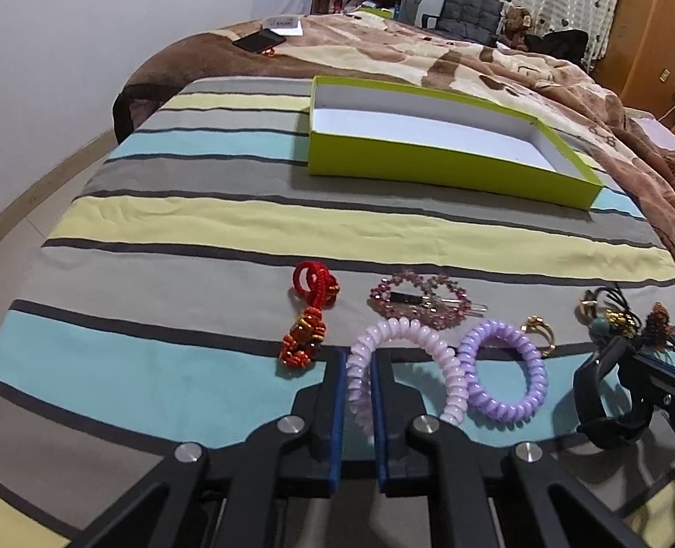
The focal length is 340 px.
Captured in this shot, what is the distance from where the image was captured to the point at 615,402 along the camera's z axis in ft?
0.43

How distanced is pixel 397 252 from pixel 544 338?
9.8 centimetres

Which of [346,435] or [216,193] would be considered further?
[216,193]

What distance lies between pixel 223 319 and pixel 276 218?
0.07 meters

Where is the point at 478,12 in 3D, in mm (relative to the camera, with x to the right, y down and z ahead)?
(988, -1908, 1704)

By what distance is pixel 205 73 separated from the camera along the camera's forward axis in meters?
0.58

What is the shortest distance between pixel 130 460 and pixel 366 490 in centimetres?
9.3

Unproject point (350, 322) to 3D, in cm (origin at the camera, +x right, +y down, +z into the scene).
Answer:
(0.6, 2.3, 15.5)

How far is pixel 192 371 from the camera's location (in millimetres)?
129

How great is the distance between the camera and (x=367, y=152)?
0.22 metres

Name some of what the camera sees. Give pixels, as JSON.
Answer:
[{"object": "pale pink coil tie", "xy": [452, 372]}]

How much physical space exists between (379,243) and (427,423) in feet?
0.42

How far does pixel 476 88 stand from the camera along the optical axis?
0.70 metres

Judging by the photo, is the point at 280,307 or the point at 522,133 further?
the point at 522,133

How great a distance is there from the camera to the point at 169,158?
0.764 ft

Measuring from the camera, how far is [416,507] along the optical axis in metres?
0.10

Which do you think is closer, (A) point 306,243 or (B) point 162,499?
(B) point 162,499

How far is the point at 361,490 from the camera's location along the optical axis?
4.13 inches
